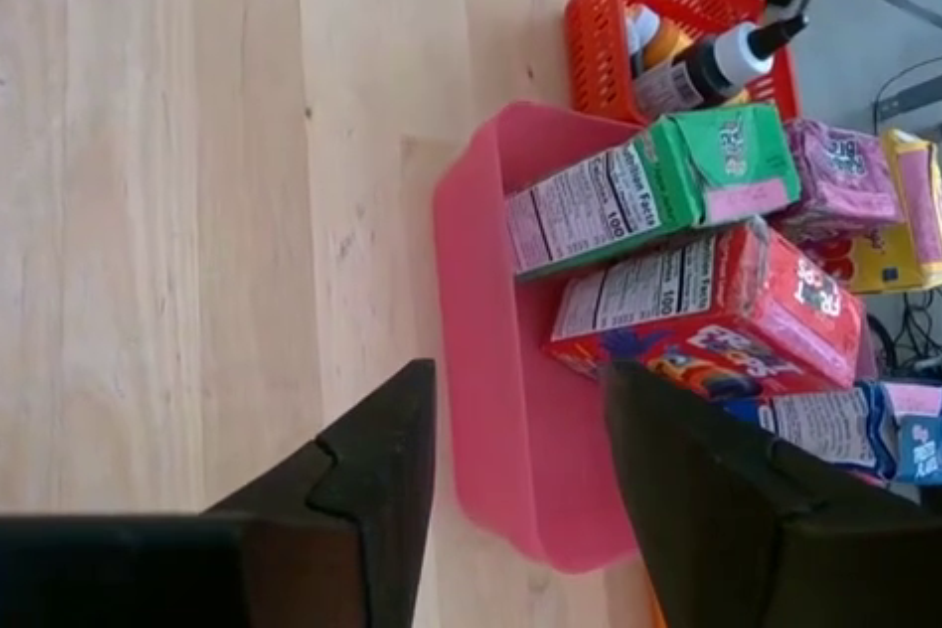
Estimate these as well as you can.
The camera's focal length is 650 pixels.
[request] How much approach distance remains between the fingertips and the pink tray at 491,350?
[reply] 134 mm
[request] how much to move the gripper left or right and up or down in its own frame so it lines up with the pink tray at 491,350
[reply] right by 3 mm and down by 63 mm
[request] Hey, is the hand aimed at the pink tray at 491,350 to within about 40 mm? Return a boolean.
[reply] false
